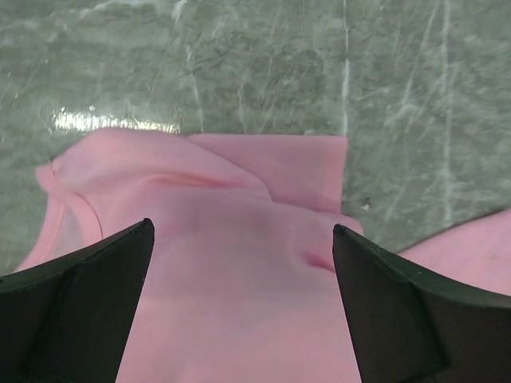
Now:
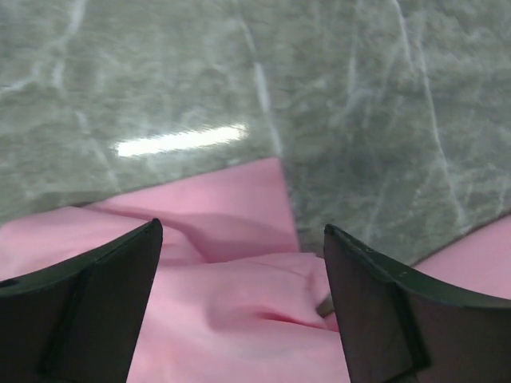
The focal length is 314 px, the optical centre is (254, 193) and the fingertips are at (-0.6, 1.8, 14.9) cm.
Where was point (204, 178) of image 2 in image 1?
[282, 139]
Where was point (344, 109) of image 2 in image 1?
[396, 115]
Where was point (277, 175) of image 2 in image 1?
[339, 152]
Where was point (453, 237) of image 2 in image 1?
[440, 229]
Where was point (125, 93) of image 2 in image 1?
[236, 46]
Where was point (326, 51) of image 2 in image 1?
[395, 68]
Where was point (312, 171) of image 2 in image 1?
[363, 156]
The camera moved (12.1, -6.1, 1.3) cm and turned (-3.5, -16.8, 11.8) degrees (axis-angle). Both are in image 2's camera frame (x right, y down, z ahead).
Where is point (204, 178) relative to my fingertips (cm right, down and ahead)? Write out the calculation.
In image 1: (282, 139)
Lens distortion: small
With the camera's turn undone = (282, 139) rotated by (3.5, 16.8, -11.8) degrees = (365, 100)
Disparity in x = 365 − 204 = 161 px
Pixels from centre = 365 − 254 = 111 px
Depth = (focal length × move right − pixels from centre × move ahead) ÷ disparity = (314 × 12.1 − 111 × 1.3) ÷ 161 = (3799.4 − 144.3) ÷ 161 = 3655.1 ÷ 161 = 22.7 cm
Right of the camera = (x − centre x) × depth ÷ focal length = (204 − 254) × 22.7 ÷ 314 = -3.6 cm
Down from the camera = (y − centre y) × depth ÷ focal length = (178 − 193) × 22.7 ÷ 314 = -1.1 cm
From the fingertips = (right, down, depth) − fingertips = (-3.6, -1.1, 22.7) − (-0.6, 1.8, 14.9) = (-3.0, -2.9, 7.8) cm
Between the fingers? no
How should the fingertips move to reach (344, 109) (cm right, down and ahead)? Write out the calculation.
In image 1: (396, 115)
Lens distortion: small
With the camera's turn undone = (396, 115) rotated by (3.5, 16.8, -11.8) degrees = (505, 32)
Disparity in x = 505 − 344 = 161 px
Pixels from centre = 505 − 254 = 251 px
Depth = (focal length × move right − pixels from centre × move ahead) ÷ disparity = (314 × 12.1 − 251 × 1.3) ÷ 161 = (3799.4 − 326.3) ÷ 161 = 3473.1 ÷ 161 = 21.6 cm
Right of the camera = (x − centre x) × depth ÷ focal length = (344 − 254) × 21.6 ÷ 314 = 6.2 cm
Down from the camera = (y − centre y) × depth ÷ focal length = (109 − 193) × 21.6 ÷ 314 = -5.8 cm
From the fingertips = (right, down, depth) − fingertips = (6.2, -5.8, 21.6) − (-0.6, 1.8, 14.9) = (6.8, -7.6, 6.7) cm
Between the fingers? no
